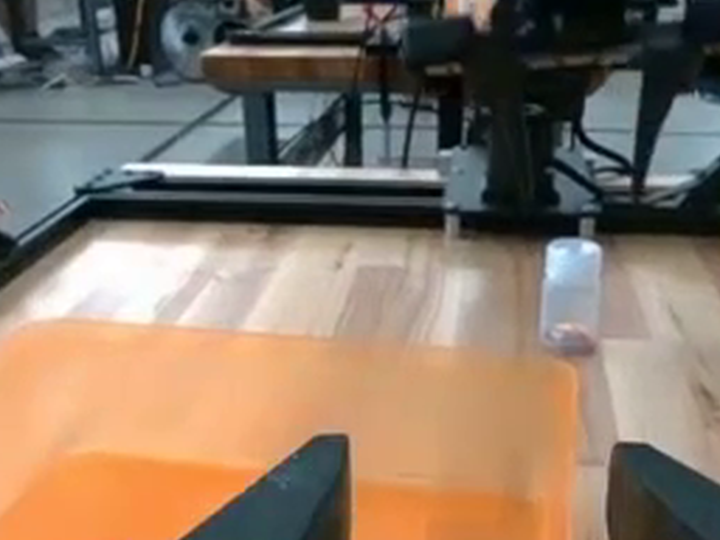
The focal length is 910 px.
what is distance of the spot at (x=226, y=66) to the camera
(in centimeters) 164.2
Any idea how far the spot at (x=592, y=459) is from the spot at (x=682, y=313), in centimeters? 19.7
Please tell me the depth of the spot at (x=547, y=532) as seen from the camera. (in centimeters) 36.5
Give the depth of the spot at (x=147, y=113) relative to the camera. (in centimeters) 434.6
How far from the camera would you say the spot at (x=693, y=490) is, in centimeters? 8.7
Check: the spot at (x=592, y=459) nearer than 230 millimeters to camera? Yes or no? no
